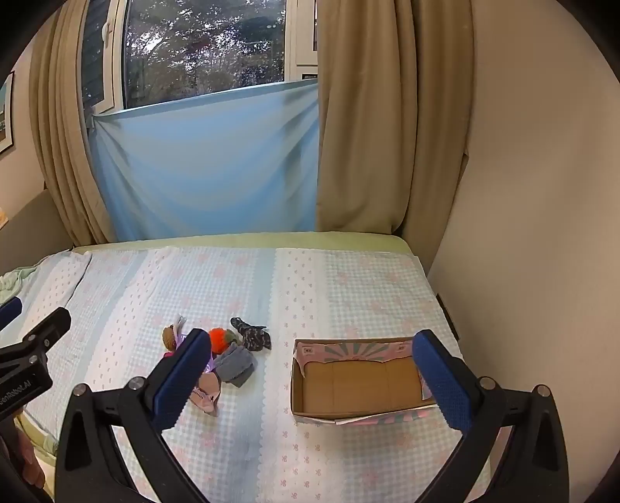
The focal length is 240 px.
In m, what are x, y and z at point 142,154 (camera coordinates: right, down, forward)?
(-0.831, -0.542, 0.870)

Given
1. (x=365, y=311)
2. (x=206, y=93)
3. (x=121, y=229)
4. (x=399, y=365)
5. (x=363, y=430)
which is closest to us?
(x=363, y=430)

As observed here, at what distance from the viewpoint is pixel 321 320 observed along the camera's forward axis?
647 mm

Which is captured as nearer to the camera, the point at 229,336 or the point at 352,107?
the point at 229,336

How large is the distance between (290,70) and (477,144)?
77.9cm

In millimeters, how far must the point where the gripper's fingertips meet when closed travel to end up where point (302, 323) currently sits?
528

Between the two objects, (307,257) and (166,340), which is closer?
(166,340)

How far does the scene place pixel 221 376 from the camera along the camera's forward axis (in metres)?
0.48

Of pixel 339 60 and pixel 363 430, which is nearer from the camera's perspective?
pixel 363 430

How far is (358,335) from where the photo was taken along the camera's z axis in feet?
1.99

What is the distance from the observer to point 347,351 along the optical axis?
0.51 metres

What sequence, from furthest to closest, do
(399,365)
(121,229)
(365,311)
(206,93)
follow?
(121,229) > (206,93) > (365,311) > (399,365)

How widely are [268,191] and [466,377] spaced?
110.7 centimetres

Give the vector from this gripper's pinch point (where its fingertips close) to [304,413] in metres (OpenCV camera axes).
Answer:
(-0.011, 0.240, 0.246)

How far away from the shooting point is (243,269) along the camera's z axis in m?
0.80

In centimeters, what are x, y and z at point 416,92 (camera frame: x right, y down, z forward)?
(36.6, -58.9, 59.6)

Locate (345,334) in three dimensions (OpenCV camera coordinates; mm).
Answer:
(96, 189, 612)

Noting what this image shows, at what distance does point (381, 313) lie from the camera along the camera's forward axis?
2.164 ft

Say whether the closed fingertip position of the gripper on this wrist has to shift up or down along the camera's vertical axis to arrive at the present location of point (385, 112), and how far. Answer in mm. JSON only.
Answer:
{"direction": "up", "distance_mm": 533}

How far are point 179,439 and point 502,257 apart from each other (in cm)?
99.3

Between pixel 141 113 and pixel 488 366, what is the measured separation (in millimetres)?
1737

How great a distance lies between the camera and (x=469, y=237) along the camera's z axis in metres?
0.72

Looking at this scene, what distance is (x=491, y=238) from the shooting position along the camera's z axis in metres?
0.60

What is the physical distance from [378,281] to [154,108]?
1217 millimetres

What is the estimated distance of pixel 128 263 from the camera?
2.666 ft

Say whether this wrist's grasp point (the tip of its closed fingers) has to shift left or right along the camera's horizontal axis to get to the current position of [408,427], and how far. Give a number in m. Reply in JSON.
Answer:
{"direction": "right", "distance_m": 0.219}

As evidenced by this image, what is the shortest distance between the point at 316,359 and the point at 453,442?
0.41 meters
